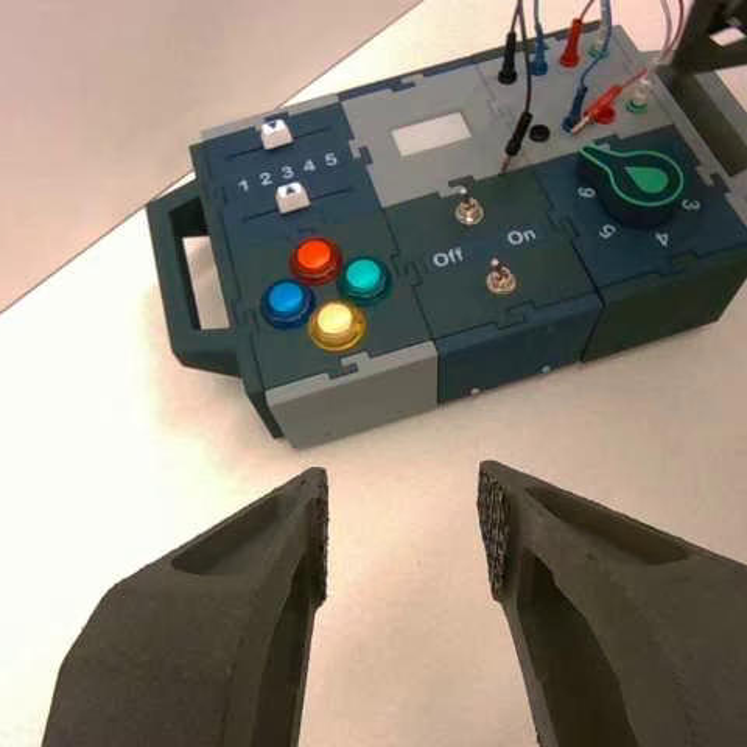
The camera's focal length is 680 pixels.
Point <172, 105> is 6.6cm above the table.
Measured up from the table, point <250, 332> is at 8.7cm.
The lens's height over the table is 42.7cm.
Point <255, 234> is 8.7cm above the table.
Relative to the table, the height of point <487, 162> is 8.5cm.
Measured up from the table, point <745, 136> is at 8.7cm.
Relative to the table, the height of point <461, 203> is 8.6cm.
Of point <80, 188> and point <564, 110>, point <564, 110> is higher.
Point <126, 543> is 0.0cm above the table.
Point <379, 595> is 0.0cm above the table.
